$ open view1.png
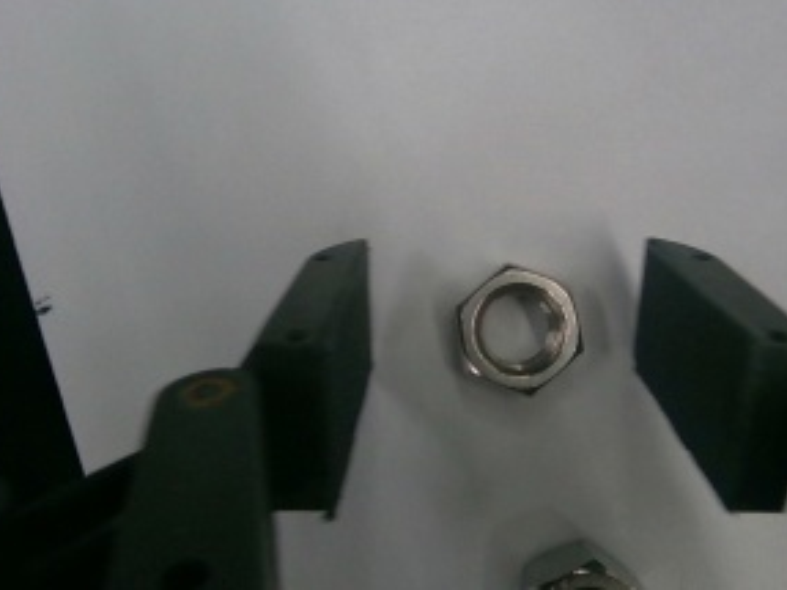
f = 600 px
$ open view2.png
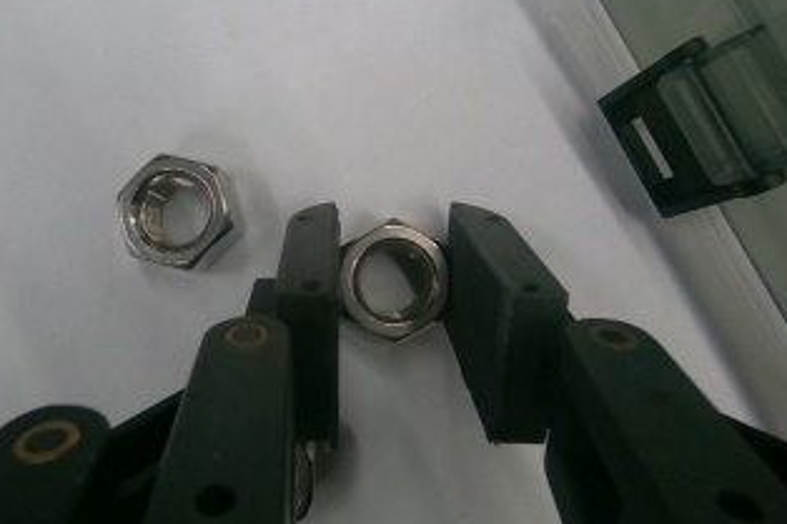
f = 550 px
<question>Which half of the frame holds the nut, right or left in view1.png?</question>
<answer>right</answer>
